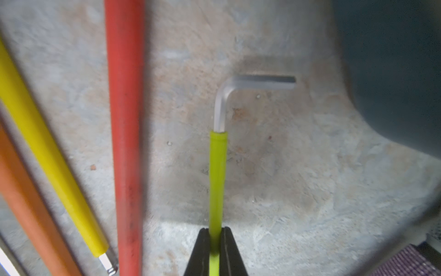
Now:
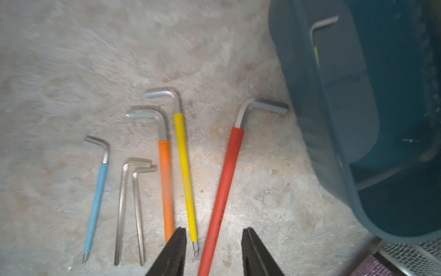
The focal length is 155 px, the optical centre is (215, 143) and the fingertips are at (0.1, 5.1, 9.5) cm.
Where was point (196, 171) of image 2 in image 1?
[68, 127]
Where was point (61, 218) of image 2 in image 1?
out of view
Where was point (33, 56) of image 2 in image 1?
out of view
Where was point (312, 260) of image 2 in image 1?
[310, 258]
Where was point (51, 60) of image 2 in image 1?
out of view
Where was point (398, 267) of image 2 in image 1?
out of view
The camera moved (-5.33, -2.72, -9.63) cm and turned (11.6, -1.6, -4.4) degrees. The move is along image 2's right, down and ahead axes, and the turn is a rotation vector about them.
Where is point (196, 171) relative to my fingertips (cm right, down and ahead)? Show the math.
Match in image 1: (68, 127)
Lens distortion: small
Corrected for the turn = (68, 127) rotated by (-11.6, 1.6, 4.4) degrees = (77, 148)
Parallax in x = 77 - 196 = -119 px
Pixels from centre = 77 - 215 = -138 px
Depth = (focal length * move right - pixels from centre * move ahead) / parallax = (155 * (-5.33) - (-138) * (-9.63)) / (-119) = (-826.15 - 1328.94) / (-119) = -2155.09 / (-119) = 18.1 cm
Right of the camera ~ -2.2 cm
Down from the camera ~ 3.0 cm
From the fingertips = (right, down, depth) - fingertips = (-2.2, 3.0, 18.1) - (0.1, 5.1, 9.5) = (-2.3, -2.1, 8.6) cm
Is that point where the fingertips would close? no
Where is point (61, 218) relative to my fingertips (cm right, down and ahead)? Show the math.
Match in image 1: out of view, so can't triangulate
Depth by eye ~ 18.6 cm
Right of the camera ~ -18.6 cm
Down from the camera ~ 8.5 cm
From the fingertips = (right, down, depth) - fingertips = (-18.6, 8.5, 18.6) - (0.1, 5.1, 9.5) = (-18.7, 3.4, 9.1) cm
Is that point where the fingertips would close? no
